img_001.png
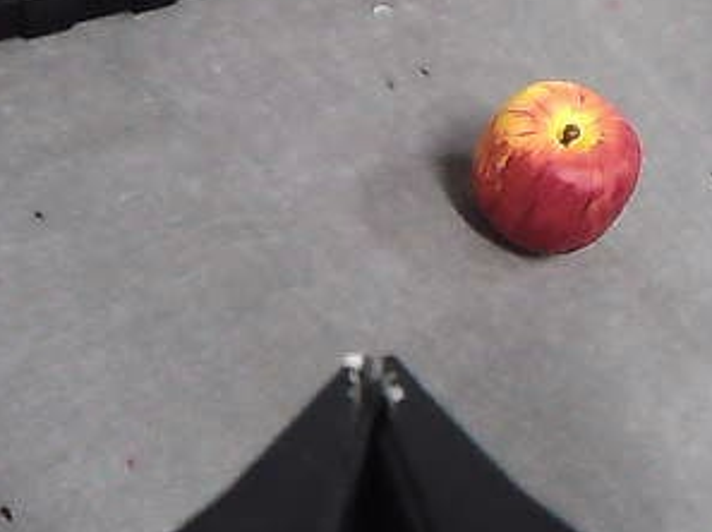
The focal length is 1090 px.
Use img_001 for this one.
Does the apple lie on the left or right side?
right

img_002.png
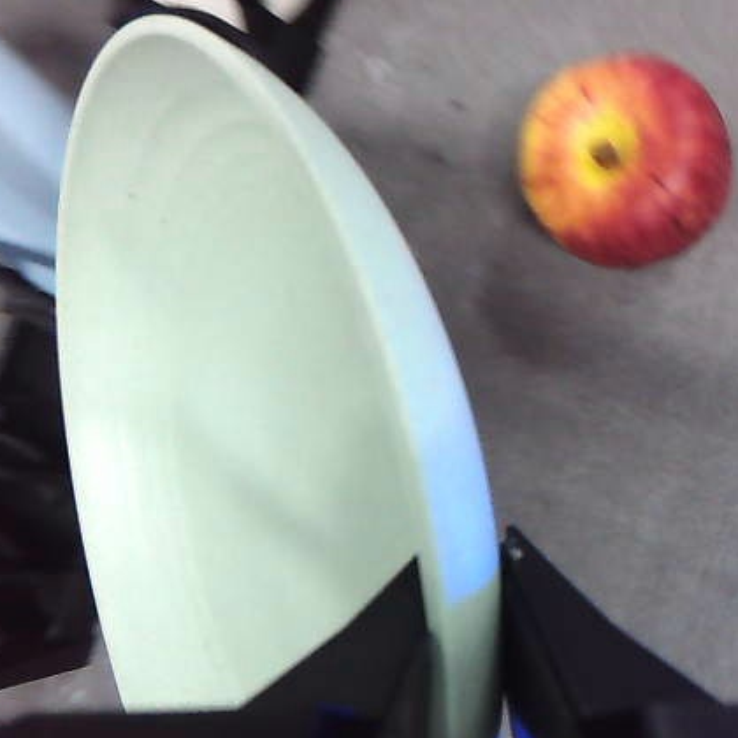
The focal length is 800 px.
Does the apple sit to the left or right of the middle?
right

